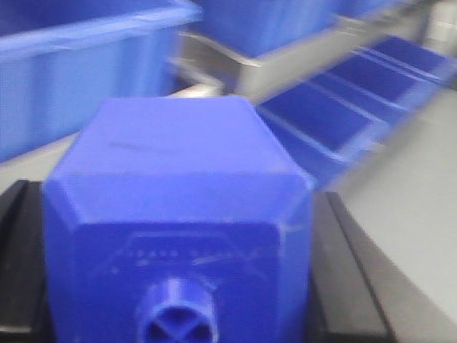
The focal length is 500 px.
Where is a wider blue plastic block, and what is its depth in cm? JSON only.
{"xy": [177, 203], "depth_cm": 7.9}
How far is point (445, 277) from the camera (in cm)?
155.8
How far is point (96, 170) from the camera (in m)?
0.086
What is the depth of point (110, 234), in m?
0.076
